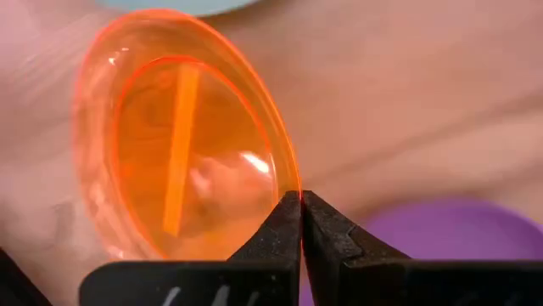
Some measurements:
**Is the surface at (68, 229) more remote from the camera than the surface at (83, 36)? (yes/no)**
Yes

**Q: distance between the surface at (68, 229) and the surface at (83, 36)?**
13.5 cm

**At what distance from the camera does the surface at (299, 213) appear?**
8.1 cm

